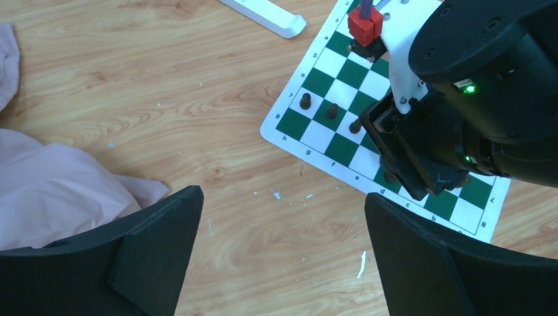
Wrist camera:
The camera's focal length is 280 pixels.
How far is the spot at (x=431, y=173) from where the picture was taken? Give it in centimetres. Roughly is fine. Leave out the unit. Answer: 23
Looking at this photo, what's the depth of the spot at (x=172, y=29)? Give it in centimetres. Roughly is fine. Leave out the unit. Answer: 42
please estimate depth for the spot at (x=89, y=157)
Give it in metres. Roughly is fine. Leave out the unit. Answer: 0.32
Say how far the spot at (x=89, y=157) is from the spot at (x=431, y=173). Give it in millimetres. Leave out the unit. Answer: 354
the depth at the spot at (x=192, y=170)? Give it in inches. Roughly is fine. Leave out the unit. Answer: 15
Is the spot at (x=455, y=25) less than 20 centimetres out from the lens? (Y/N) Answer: Y
